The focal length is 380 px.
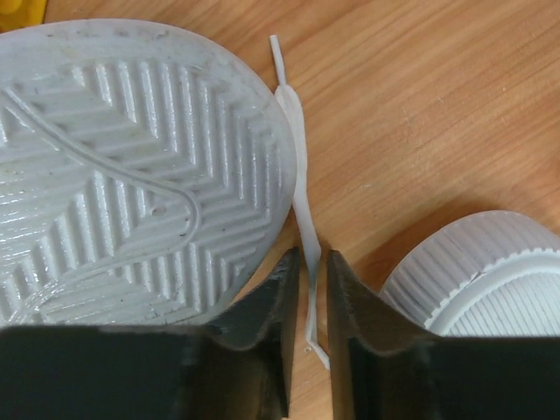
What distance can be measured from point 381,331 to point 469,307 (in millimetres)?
51

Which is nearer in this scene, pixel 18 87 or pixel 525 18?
pixel 18 87

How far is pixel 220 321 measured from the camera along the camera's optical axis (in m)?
0.081

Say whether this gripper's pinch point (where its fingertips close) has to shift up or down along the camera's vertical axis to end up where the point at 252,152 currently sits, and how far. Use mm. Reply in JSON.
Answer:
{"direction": "up", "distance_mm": 35}

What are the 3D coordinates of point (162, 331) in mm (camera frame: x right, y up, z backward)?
(-11, -11, -35)

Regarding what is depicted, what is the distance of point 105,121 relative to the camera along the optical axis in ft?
0.289

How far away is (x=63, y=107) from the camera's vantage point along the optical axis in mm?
83

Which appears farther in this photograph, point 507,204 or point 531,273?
point 507,204

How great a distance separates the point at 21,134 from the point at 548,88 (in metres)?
0.164

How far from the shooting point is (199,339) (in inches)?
1.36

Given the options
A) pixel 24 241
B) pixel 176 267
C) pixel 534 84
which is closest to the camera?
pixel 24 241

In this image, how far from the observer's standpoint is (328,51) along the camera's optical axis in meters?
0.136

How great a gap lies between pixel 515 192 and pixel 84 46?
14.9 cm

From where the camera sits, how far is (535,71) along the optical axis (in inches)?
5.19

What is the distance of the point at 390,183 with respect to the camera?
14.4 cm

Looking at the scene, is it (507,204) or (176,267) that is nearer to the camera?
(176,267)

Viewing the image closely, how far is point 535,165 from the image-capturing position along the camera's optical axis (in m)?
0.139

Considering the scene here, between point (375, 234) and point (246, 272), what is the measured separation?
0.056 meters

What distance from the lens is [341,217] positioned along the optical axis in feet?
0.487

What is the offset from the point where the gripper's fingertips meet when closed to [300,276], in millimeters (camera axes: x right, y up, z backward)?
(-5, -8, -6)

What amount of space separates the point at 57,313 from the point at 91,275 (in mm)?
14

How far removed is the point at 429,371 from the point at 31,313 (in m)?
0.102

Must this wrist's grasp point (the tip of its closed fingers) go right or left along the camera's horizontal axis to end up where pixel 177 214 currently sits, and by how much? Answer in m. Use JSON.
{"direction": "left", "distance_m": 0.041}

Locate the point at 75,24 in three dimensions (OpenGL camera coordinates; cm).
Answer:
(-4.3, 4.0, -8.5)

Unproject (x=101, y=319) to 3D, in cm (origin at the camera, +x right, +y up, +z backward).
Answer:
(-4.9, -3.0, -10.9)

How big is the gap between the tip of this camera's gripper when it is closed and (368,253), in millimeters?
23

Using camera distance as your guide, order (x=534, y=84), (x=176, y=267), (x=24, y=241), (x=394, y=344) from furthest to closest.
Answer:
1. (x=534, y=84)
2. (x=176, y=267)
3. (x=24, y=241)
4. (x=394, y=344)
